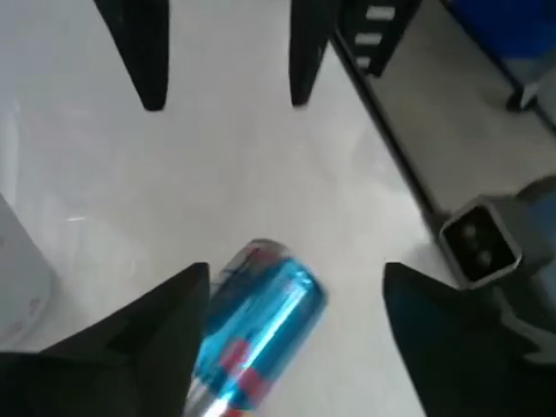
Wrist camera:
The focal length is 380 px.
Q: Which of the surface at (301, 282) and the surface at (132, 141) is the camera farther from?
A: surface at (132, 141)
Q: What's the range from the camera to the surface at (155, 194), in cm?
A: 24.4
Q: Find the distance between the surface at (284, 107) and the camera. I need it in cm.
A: 31.8
